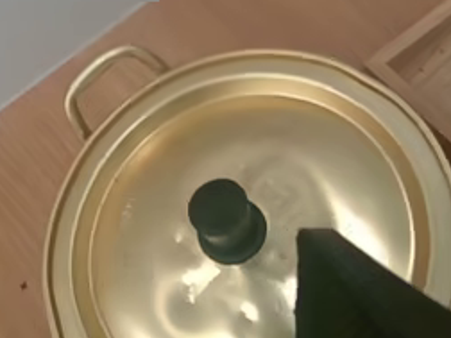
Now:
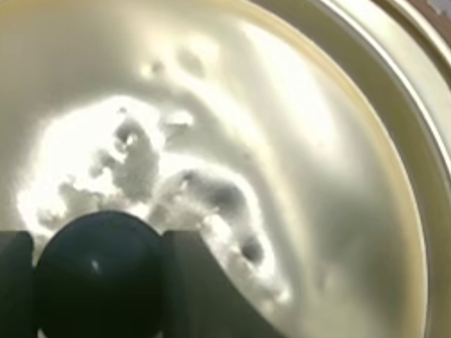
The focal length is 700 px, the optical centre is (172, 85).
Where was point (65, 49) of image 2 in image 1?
out of view
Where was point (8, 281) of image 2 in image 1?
on the gripper
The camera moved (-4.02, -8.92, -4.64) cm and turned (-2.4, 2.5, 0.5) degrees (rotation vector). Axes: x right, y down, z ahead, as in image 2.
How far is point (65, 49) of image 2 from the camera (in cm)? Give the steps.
Same point in image 1: out of view, so can't triangulate
Estimated depth ~ 16.3 cm
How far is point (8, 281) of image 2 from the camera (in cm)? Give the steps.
Same point in image 1: it moves with the camera, so can't triangulate
Estimated depth ~ 10.9 cm
